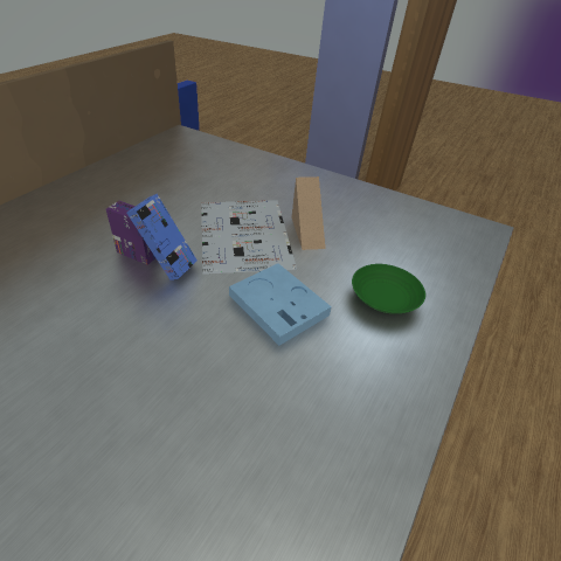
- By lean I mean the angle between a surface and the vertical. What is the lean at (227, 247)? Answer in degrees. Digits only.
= 90
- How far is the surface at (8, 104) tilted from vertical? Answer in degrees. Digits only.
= 0
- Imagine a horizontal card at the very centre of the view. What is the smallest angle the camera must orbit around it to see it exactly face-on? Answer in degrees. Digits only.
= 48
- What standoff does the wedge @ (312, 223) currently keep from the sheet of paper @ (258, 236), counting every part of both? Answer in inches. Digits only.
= 0.9
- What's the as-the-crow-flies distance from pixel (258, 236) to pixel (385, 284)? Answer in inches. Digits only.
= 12.5
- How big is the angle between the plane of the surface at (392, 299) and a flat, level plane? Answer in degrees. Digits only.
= 0
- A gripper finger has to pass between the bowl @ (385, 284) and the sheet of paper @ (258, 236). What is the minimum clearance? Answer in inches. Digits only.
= 4.9
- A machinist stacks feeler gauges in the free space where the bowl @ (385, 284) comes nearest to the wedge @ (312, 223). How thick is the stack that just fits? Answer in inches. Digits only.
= 4.7
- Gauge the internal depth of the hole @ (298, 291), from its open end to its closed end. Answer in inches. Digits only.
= 0.2
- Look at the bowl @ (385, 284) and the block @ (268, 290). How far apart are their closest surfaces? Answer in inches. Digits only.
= 2.4
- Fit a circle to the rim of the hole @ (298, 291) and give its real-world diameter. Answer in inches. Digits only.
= 1.3
